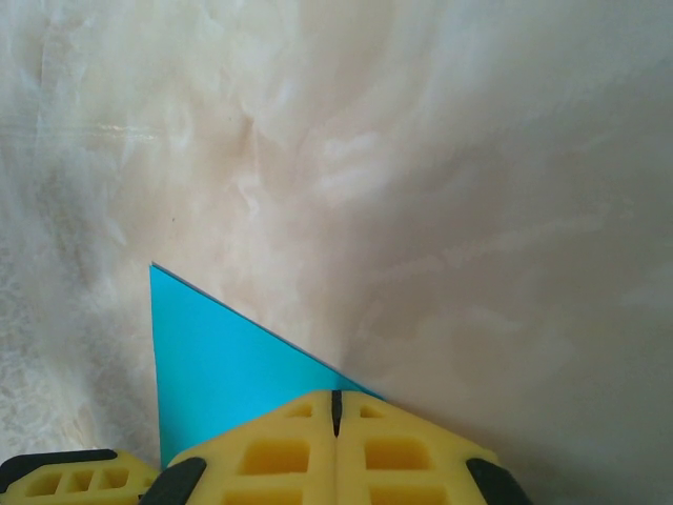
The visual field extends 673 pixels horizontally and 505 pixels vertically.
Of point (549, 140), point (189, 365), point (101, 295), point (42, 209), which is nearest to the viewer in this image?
point (549, 140)

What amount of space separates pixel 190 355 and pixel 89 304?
0.09 metres

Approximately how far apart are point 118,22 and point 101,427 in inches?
7.63

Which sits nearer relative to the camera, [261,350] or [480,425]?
[480,425]

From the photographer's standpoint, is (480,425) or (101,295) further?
(101,295)

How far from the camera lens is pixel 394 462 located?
0.07m

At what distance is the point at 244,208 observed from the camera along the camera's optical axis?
106mm

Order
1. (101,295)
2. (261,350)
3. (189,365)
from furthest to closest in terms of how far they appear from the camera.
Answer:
1. (101,295)
2. (189,365)
3. (261,350)

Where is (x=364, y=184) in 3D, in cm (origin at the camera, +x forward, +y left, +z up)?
(8.1, -0.5, 1.4)

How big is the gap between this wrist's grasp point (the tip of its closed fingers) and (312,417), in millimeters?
18

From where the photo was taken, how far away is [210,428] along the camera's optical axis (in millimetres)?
140

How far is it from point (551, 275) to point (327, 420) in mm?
46

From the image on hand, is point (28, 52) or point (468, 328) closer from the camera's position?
point (468, 328)

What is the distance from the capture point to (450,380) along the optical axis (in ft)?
0.25

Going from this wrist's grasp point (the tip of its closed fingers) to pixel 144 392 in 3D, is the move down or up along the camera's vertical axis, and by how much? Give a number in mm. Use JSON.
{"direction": "down", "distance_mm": 21}

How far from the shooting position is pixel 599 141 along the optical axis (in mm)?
55

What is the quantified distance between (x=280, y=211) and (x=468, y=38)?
54 millimetres

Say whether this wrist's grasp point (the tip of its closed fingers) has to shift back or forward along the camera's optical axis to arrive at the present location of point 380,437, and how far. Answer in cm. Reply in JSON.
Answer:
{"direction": "back", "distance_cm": 2.3}

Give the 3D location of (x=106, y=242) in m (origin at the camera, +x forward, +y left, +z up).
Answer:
(0.167, 0.094, 0.006)

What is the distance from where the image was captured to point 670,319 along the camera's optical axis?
5.4 cm

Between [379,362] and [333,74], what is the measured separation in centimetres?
5.9

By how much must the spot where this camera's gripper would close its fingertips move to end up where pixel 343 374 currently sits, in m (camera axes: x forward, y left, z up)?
(0.001, -0.001, 0.009)

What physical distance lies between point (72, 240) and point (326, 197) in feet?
0.53

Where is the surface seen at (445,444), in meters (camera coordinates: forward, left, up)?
(0.067, -0.018, -0.031)

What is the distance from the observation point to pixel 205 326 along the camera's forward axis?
0.13 m

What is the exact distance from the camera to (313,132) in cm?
8.7

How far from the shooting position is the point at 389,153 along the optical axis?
3.01 inches
